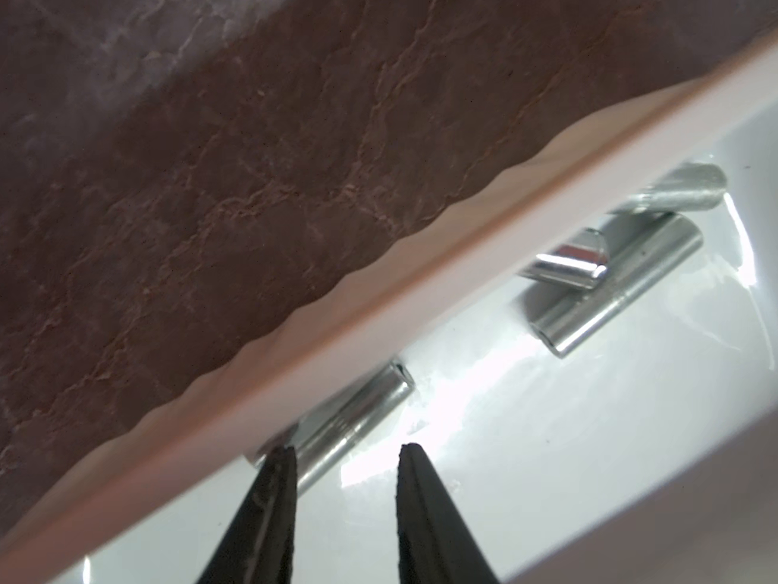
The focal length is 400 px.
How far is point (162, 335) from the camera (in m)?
0.113
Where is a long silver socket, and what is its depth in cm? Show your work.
Position in the image: (669, 239)
Opposite edges: (545, 342), (691, 222)
Span in pixels = √((691 - 545)² + (342 - 222)²) = 189 px
Physical span ≈ 4.7 cm
Distance from the camera = focal length · physical span / span in pixels = 400 · 4.7 / 189 = 9.9 cm
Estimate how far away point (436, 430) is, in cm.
11.9
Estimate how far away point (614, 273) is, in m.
0.106
